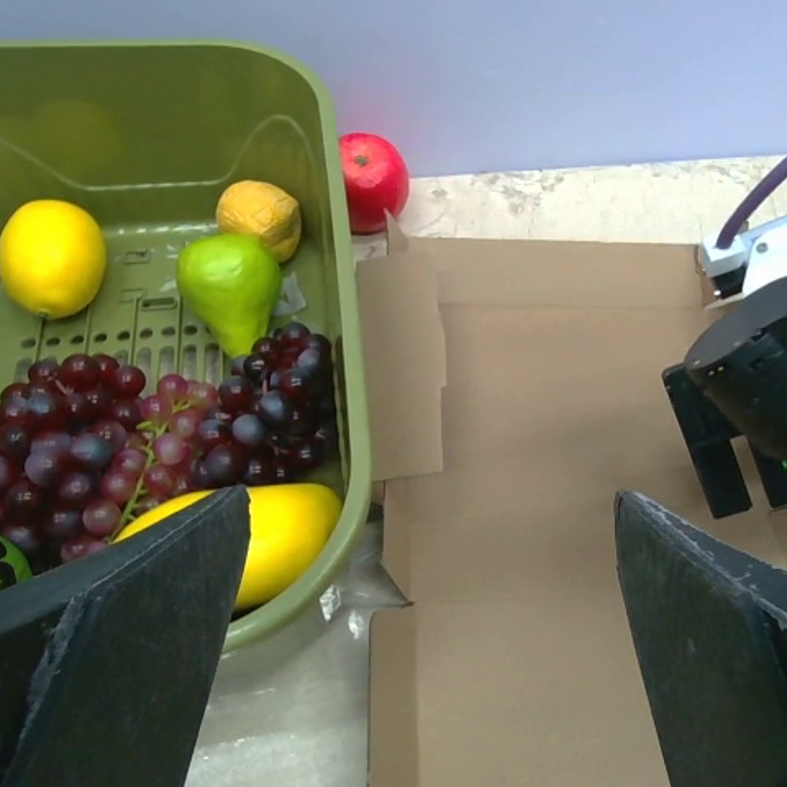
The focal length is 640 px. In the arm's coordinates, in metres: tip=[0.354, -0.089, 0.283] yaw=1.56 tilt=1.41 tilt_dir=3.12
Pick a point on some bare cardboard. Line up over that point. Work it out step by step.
Bare cardboard: pixel (507, 681)
Going straight down, the gripper lands at: (416, 685)
Offset right in the picture ≈ 0.055 m
Offset up in the picture ≈ 0.004 m
Picture right, in the arm's axes = (cos(yaw), sin(yaw)) = (cos(1.56), sin(1.56)) = (0.011, 1.000)
Picture up, in the arm's axes = (-sin(yaw), cos(yaw)) = (-1.000, 0.011)
Move = offset right * picture right + offset up * picture up = 0.055 * (0.011, 1.000) + 0.004 * (-1.000, 0.011) = (-0.003, 0.055) m
Goal = tip + move = (0.354, -0.089) + (-0.003, 0.055) = (0.351, -0.034) m
Distance to move = sqrt((-0.003)^2 + 0.055^2) = 0.055 m
Lined up to begin with (within 0.02 m)? 0.055 >= 0.02, so no
